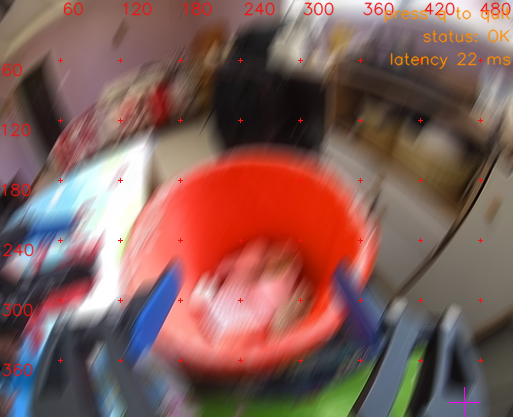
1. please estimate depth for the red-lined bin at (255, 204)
~341 millimetres
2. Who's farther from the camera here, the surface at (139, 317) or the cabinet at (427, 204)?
the cabinet at (427, 204)
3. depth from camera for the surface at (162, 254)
~244 millimetres
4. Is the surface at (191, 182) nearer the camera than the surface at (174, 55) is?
yep
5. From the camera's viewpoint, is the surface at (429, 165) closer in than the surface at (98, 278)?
nope
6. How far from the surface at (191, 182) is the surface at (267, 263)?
~199 millimetres
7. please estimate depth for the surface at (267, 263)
~383 millimetres
